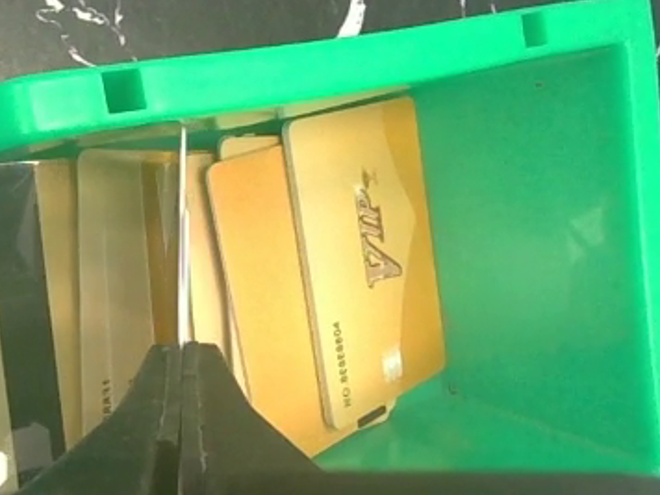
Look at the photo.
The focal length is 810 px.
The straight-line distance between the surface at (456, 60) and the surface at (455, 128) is 67 mm.
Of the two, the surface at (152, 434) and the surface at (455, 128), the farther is the surface at (455, 128).
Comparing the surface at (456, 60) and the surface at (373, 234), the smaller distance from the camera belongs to the surface at (456, 60).
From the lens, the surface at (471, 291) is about 227 mm away.
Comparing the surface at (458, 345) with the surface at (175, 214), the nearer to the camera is the surface at (175, 214).
